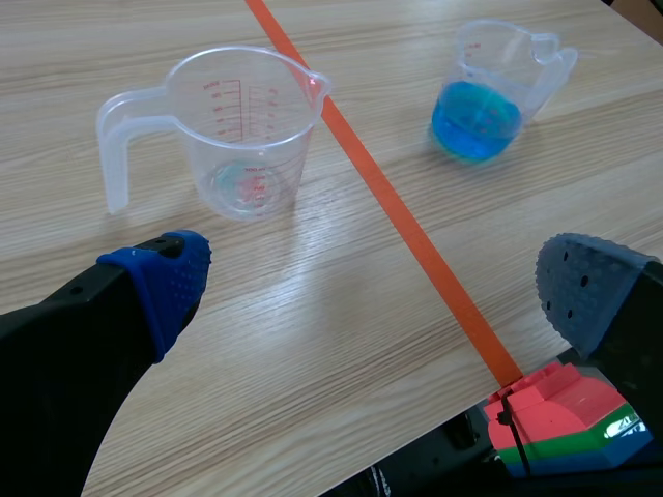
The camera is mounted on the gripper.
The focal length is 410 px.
Of the spot at pixel <179, 476> and the spot at pixel <525, 32>, the more remote from the camera is the spot at pixel <525, 32>.
From where the picture was taken, the spot at pixel <252, 201> is about 11 in away.
Of the spot at pixel <496, 198> and the spot at pixel <261, 198>, the more remote from the camera is the spot at pixel <496, 198>.
Weighing the spot at pixel <300, 355> against the spot at pixel <37, 346> for camera distance, the nearer is the spot at pixel <37, 346>.
The straight-line distance between the spot at pixel <37, 346> and the spot at pixel <525, 32> is 16 in.
Taking depth into account, the spot at pixel <496, 198> and the spot at pixel <252, 201> are 8 in apart.
